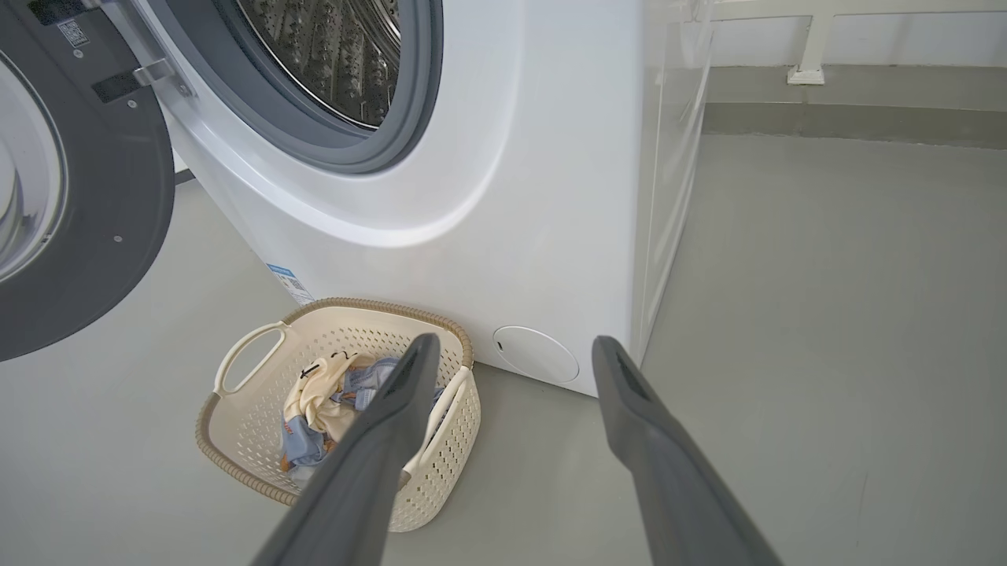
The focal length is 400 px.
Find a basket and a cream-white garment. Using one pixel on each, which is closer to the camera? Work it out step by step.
Basket: pixel (375, 327), depth ~ 48.4 cm
Cream-white garment: pixel (326, 415), depth ~ 39.9 cm
Depths: 39.9 < 48.4
Answer: cream-white garment
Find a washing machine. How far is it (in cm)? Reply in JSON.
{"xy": [435, 146], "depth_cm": 30.8}
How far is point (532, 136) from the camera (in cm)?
24.6
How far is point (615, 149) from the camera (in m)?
0.23
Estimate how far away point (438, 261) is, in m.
0.38
